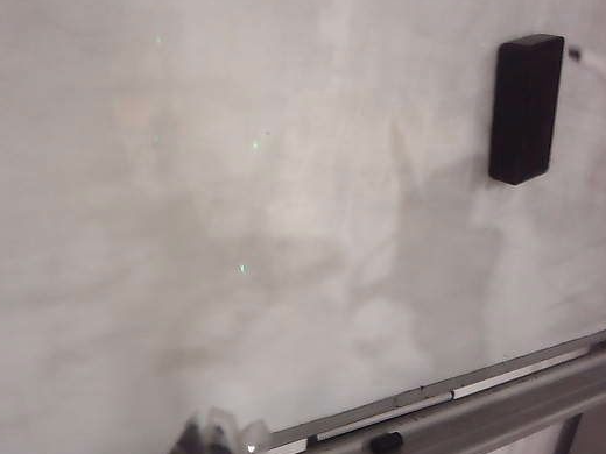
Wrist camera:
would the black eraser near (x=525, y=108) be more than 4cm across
yes
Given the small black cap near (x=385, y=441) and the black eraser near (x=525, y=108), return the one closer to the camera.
The black eraser is closest.
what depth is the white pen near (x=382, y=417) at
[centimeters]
Its depth is about 56.6cm.
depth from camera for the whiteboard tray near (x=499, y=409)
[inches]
Maybe 24.4in.
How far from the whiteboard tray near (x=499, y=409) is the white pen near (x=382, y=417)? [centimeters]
Estimated: 15.9cm.
